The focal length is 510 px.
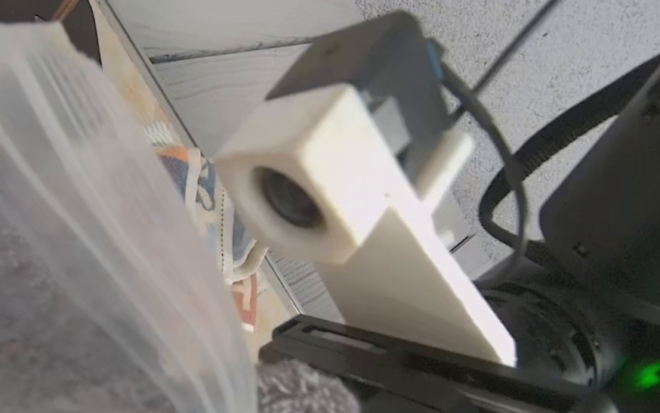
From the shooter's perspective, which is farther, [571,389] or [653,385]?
[653,385]

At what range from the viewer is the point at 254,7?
2.001 ft

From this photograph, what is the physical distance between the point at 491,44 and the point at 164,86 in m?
0.35

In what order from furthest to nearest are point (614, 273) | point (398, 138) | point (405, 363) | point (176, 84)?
point (176, 84), point (614, 273), point (405, 363), point (398, 138)

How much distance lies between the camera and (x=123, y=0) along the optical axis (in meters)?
0.60

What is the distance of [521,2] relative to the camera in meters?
0.60

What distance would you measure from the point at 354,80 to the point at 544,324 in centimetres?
12.0

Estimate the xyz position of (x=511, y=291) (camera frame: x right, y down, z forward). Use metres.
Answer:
(0.061, 0.030, 0.203)

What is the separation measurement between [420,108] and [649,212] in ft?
0.34

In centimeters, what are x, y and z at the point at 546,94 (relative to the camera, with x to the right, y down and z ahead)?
(20.8, -10.1, 62.4)

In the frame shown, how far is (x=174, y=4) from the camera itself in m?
0.60

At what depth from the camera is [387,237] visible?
12.0 centimetres

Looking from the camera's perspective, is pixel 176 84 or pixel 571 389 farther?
pixel 176 84

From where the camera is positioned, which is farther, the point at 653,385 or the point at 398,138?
the point at 653,385

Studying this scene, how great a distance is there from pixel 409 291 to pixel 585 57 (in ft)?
1.79

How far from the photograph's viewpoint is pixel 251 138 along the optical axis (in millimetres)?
112

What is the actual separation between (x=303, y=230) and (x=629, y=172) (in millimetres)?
123

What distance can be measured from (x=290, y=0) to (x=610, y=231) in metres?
0.49

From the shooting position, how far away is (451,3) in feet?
2.00

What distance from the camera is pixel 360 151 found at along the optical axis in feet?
0.35

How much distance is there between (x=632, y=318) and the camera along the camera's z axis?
0.666 ft

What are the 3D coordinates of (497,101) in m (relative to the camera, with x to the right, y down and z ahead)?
(0.166, -0.099, 0.634)

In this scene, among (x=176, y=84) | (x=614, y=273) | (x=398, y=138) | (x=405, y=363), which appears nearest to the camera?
(x=398, y=138)
